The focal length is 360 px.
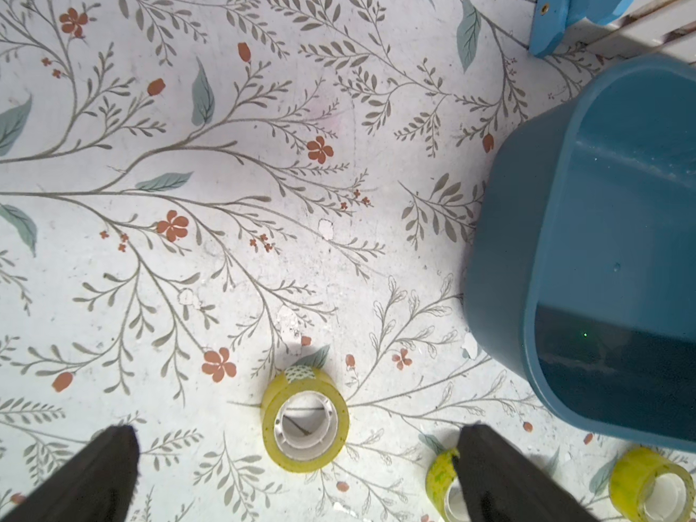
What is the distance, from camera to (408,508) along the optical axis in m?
0.24

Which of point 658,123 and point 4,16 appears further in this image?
point 658,123

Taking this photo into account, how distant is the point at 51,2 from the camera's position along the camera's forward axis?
156 millimetres

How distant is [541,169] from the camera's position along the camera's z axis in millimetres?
179

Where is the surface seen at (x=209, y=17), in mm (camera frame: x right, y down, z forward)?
(-74, -122, 177)

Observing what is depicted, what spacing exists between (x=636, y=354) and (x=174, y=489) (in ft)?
1.01

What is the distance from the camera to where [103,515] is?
0.08 meters

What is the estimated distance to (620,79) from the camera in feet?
0.59

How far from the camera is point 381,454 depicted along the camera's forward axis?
0.23 m

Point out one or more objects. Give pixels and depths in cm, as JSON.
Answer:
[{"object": "box", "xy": [648, 257], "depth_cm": 26.8}, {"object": "roll", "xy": [302, 387], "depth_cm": 19.4}]

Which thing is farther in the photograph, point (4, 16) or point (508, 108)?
point (508, 108)

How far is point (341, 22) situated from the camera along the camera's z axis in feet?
0.65

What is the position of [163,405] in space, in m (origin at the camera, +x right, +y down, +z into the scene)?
(-0.102, 0.074, 0.191)

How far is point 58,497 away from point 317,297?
6.02 inches

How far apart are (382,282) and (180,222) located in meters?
0.12

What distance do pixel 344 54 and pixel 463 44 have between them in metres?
0.08

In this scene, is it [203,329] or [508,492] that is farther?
[203,329]

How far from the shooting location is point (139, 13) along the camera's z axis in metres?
0.17
